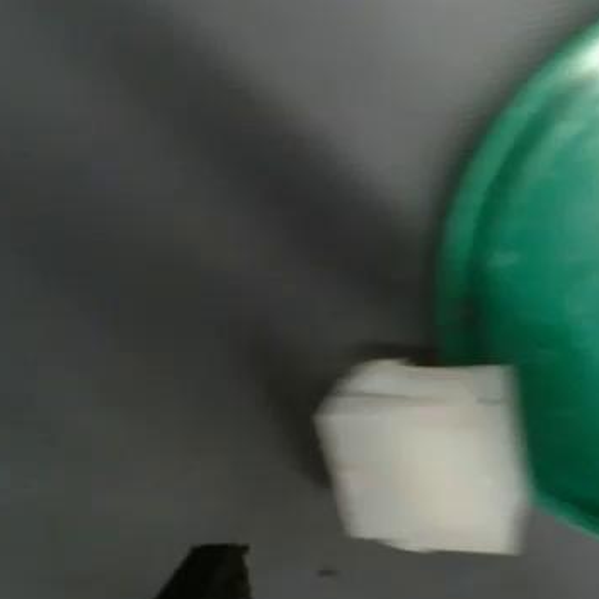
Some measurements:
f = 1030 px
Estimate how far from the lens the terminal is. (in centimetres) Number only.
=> 14.3
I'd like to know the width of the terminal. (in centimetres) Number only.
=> 3.0
